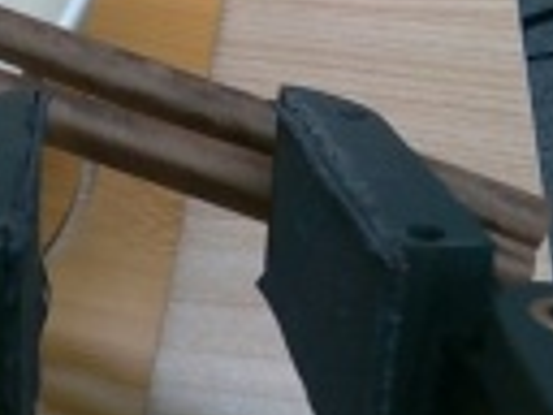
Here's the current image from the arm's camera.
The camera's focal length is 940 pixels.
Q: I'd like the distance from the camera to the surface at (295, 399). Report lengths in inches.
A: 7.1 in
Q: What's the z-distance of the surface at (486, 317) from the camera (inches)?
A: 3.0 in
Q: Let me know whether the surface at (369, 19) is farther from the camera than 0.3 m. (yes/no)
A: no
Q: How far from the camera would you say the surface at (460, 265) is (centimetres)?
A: 7.7 cm
